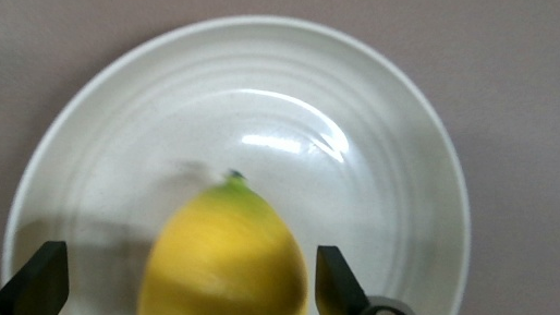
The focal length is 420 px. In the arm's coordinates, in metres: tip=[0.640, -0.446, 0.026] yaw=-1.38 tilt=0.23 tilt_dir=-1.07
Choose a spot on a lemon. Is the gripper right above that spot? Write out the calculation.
Lemon: pixel (226, 281)
Spot straight below the gripper: (192, 265)
Offset right in the image: about 0.006 m
Offset up in the image: about 0.007 m (measured parallel to the ground, though from here the point appears below the landing spot)
Image right, in the arm's axes = (cos(yaw), sin(yaw)) = (cos(-1.38), sin(-1.38)) = (0.190, -0.982)
Image up, in the arm's axes = (-sin(yaw), cos(yaw)) = (0.982, 0.190)
Move = offset right * image right + offset up * image up = 0.006 * (0.190, -0.982) + 0.007 * (0.982, 0.190) = (0.008, -0.005) m
Goal = tip + move = (0.640, -0.446) + (0.008, -0.005) = (0.648, -0.451) m
Length of the move = sqrt(0.008^2 + (-0.005)^2) = 0.009 m
Lined up (within 0.02 m)? 0.009 < 0.02, so yes
